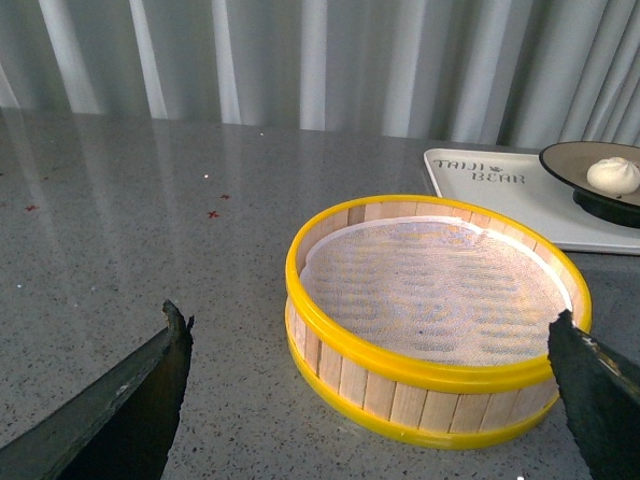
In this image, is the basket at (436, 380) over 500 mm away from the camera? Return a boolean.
False
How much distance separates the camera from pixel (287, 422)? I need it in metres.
0.275 m.
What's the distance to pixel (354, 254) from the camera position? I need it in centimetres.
38.1 cm.
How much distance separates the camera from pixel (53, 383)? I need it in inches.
11.6 in.
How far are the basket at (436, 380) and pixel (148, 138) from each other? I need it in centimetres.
64.9 cm.
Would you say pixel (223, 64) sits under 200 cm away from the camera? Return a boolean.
True
